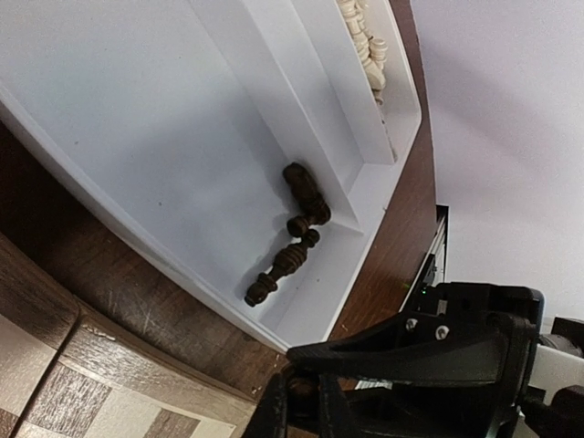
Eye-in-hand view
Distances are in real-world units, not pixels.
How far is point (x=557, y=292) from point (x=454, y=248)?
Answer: 34 cm
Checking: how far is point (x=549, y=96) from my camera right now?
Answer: 36 cm
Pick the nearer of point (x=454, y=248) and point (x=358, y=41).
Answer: point (x=358, y=41)
